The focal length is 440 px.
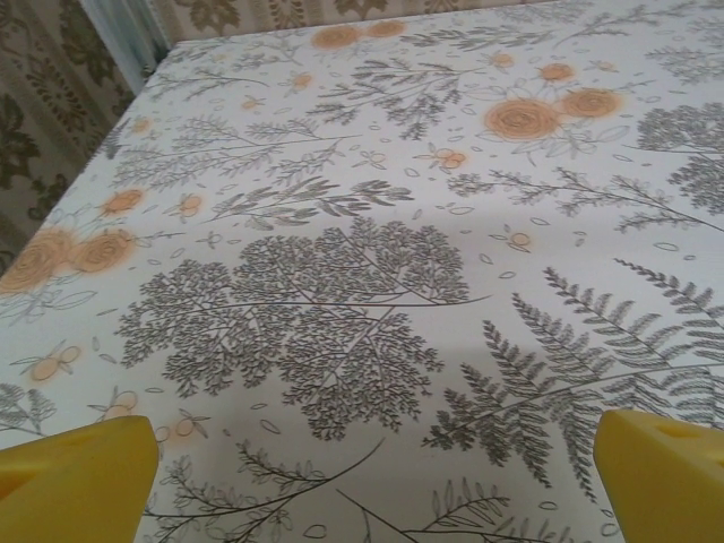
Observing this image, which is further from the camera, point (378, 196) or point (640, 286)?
point (378, 196)

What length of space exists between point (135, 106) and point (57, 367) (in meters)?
0.219

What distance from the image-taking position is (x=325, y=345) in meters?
0.178

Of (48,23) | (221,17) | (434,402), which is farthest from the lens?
(221,17)

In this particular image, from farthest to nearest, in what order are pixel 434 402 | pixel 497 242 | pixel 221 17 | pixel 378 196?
pixel 221 17 > pixel 378 196 > pixel 497 242 > pixel 434 402

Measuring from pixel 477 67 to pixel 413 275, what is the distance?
0.593 ft

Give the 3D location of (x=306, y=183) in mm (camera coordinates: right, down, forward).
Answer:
(-33, -49, 243)

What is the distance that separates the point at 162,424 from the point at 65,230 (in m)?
0.150

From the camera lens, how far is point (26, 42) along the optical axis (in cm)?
32.8

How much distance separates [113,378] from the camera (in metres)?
0.183

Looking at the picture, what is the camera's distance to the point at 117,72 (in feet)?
1.367

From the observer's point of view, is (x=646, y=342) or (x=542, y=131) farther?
(x=542, y=131)

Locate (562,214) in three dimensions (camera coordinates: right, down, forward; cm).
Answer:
(9.2, -2.7, 20.4)

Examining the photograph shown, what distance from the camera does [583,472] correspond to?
5.39 inches

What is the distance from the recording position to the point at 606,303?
172 mm

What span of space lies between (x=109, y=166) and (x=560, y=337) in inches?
11.13

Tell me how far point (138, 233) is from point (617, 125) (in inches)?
10.51

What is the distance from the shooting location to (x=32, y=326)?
0.207 meters

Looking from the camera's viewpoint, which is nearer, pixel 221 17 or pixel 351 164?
pixel 351 164

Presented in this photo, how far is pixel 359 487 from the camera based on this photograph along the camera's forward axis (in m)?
0.144

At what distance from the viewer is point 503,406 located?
15.3cm

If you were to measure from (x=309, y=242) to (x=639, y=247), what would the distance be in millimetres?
147

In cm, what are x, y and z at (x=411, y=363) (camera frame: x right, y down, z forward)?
(1.7, 3.5, 16.8)
